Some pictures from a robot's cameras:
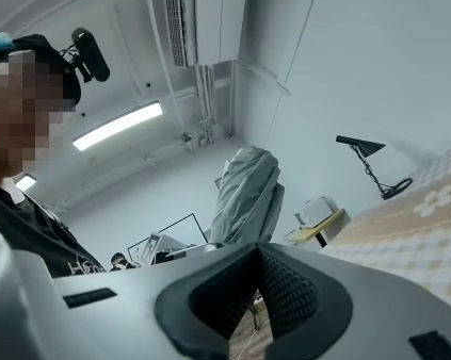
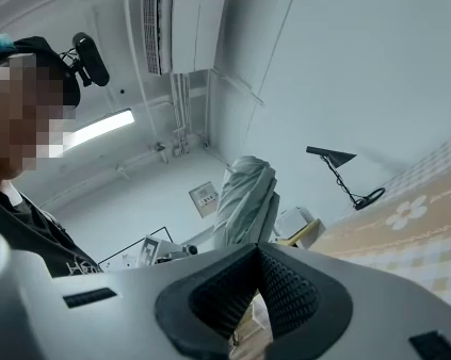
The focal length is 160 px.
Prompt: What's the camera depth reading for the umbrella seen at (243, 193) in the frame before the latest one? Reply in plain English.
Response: It's roughly 0.19 m from the lens.

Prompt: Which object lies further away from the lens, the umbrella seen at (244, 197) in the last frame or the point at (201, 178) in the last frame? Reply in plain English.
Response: The point at (201, 178) in the last frame, I'd say.

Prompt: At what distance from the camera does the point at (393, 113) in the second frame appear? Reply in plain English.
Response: It's 0.56 m away.

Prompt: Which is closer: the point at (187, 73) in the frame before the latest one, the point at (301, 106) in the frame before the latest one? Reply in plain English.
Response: The point at (301, 106) in the frame before the latest one, I think.

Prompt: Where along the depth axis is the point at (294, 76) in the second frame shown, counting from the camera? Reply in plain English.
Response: Somewhere near 1.08 m.

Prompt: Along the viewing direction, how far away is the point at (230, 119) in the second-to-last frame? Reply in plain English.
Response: Roughly 3.16 m.

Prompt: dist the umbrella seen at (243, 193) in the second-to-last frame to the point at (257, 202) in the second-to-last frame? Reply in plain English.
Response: Best guess: 0.02 m.

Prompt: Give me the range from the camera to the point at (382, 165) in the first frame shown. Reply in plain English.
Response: Close to 0.88 m.

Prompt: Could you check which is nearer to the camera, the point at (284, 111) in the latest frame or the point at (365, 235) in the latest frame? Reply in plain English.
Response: The point at (365, 235) in the latest frame is nearer.

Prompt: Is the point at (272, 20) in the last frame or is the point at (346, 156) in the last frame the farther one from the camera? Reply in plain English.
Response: The point at (272, 20) in the last frame is further.

